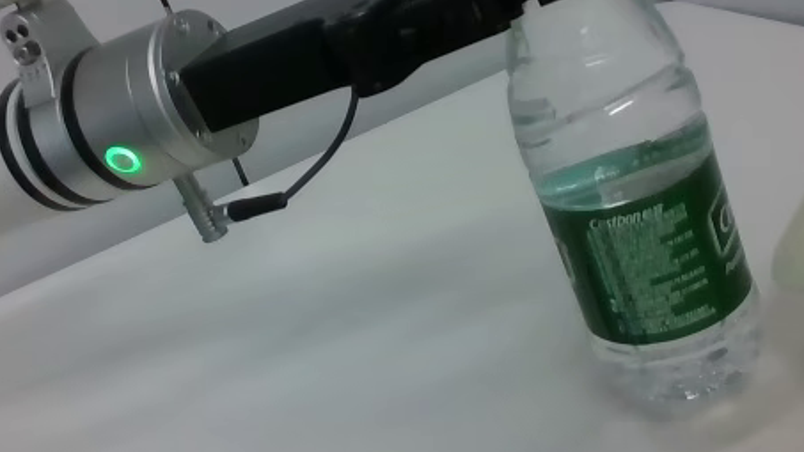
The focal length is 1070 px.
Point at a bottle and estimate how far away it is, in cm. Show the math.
Position in the image: (604, 94)
Opposite edges: (531, 177), (703, 114)
Size in pixels = sqrt((703 - 531)**2 + (177 - 114)**2) = 183 px
True size ~ 5.8 cm
Distance from the camera = focal length * true size / size in pixels = 1070 * 5.8 / 183 = 33.9 cm
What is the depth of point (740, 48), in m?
0.69
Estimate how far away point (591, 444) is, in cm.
40.2
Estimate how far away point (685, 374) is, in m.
0.37
